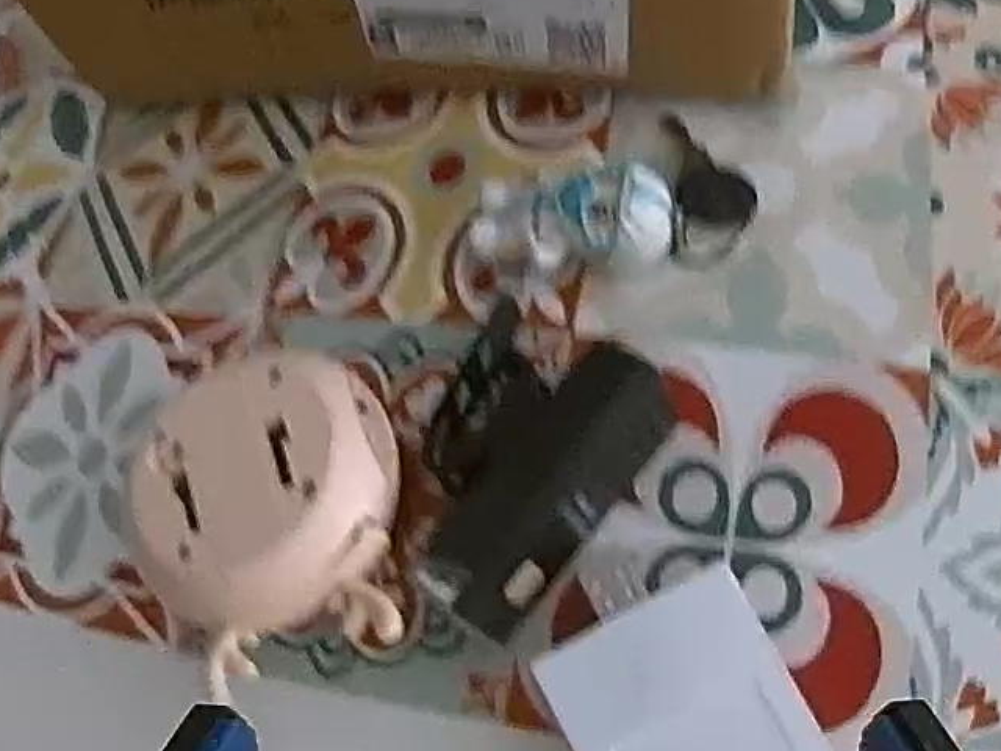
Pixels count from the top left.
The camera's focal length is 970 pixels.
From the camera's view, relative to the pink round toy, the black clip is on the right.
To place the pink round toy at the black adapter, the robot would have to move it horizontally to the right in the image.
The vertical direction in the picture that takes the black clip to the pink round toy is down.
